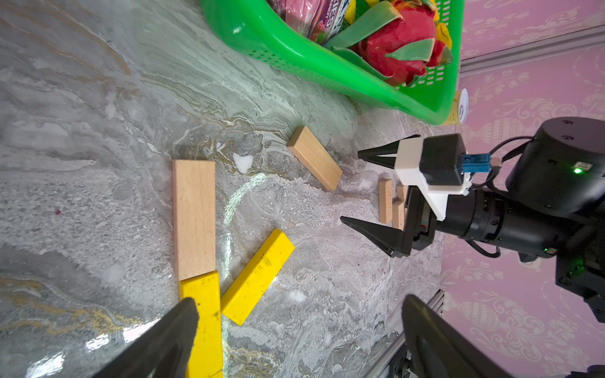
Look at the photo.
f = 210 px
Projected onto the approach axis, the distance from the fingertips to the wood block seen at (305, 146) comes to 17.4 centimeters.
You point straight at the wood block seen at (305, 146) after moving 0.7 centimeters to the right and 1.6 centimeters up.
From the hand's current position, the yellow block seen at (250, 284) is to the left.
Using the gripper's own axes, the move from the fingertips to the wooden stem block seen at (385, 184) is 15.3 centimeters to the right, 8.2 centimeters down and 27.7 centimeters forward.
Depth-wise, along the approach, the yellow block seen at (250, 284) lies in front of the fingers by 8.5 centimeters.
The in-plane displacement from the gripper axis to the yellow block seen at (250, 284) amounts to 4.9 centimeters to the left and 9.0 centimeters down.
